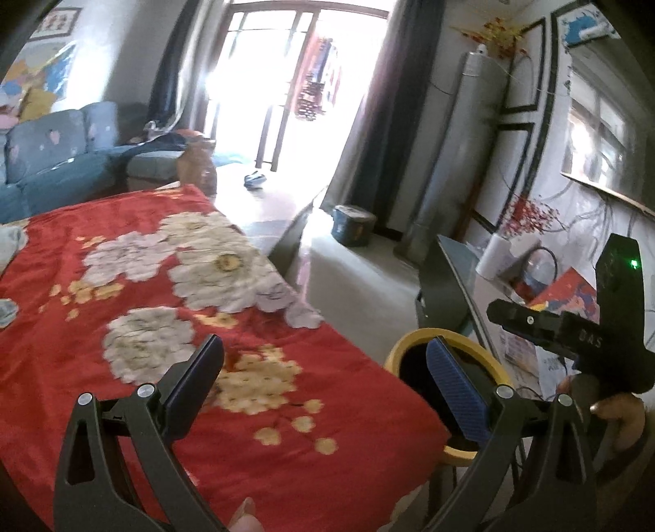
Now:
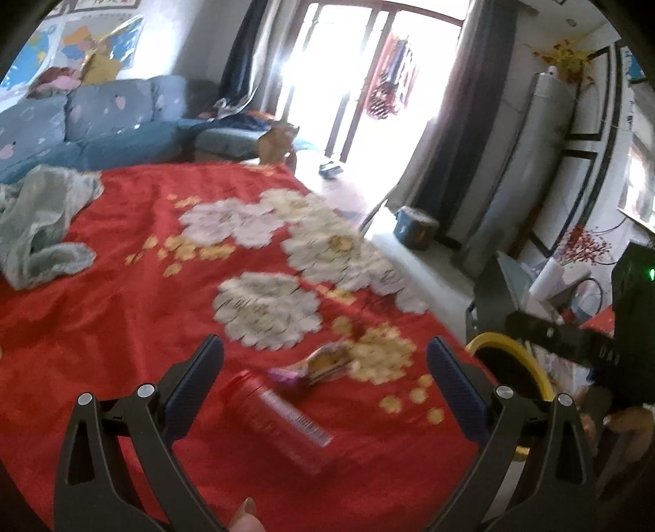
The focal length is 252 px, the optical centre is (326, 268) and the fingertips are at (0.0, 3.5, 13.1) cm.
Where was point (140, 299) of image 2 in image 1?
[46, 347]
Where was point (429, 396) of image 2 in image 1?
[316, 424]
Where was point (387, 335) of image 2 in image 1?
[267, 359]
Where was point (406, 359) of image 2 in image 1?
[289, 384]
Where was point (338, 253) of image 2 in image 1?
[225, 274]
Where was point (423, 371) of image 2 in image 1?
[311, 395]
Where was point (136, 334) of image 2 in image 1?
[44, 380]
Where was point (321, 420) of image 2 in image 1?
[186, 457]
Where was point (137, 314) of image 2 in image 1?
[44, 361]
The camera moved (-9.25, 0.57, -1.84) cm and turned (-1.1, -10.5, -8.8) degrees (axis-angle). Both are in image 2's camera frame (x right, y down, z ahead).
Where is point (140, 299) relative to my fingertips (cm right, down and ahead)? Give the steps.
Same point in image 1: (46, 347)
Lens distortion: too large to triangulate
Depth ≈ 19.4 cm
Right of the camera ≈ -18.0 cm
Down from the camera ≈ 3.0 cm
From the fingertips = (right, down, depth) - fingertips = (-18.0, 3.0, 19.4) - (0.0, 3.5, 13.1) = (-18.0, -0.5, 6.3) cm
Between the fingers? no
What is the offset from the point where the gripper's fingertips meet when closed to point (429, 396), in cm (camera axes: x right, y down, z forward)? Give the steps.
Same point in image 1: (316, 424)
Lens distortion: too large to triangulate
Depth ≈ 20.5 cm
Right of the camera ≈ 10.0 cm
Down from the camera ≈ 12.3 cm
From the fingertips = (right, down, depth) - fingertips = (10.0, 12.3, 20.5) - (0.0, 3.5, 13.1) = (10.0, 8.8, 7.4) cm
Between the fingers? no
